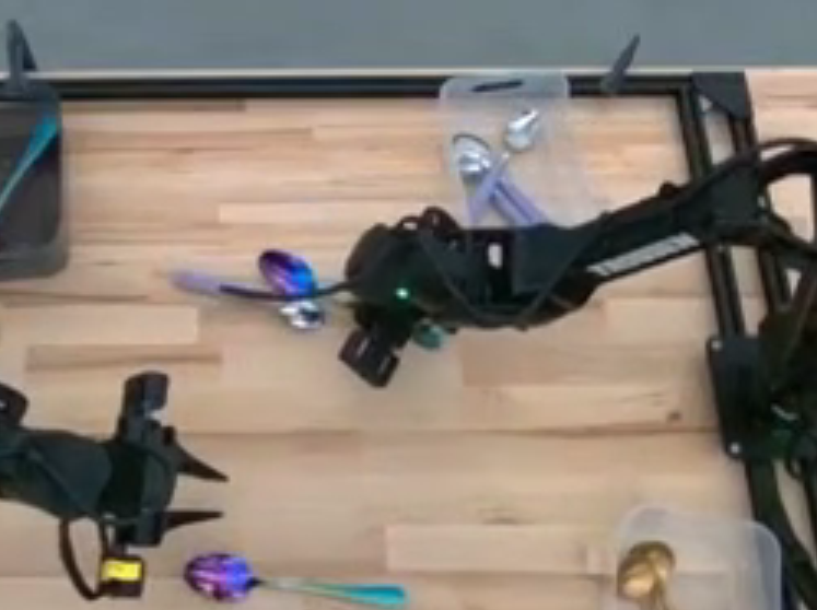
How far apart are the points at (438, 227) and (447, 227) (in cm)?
1.2
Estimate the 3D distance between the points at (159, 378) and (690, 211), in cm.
43.4
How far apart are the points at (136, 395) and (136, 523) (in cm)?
10.3
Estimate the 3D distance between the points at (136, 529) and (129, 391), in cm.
11.5
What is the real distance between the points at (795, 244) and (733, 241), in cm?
4.3
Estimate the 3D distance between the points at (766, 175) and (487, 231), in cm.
23.1
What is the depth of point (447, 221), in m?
1.02
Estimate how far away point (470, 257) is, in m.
0.88
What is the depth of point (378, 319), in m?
0.99
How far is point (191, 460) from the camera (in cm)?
88.2
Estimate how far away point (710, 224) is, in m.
0.72
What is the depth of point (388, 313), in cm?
99.7
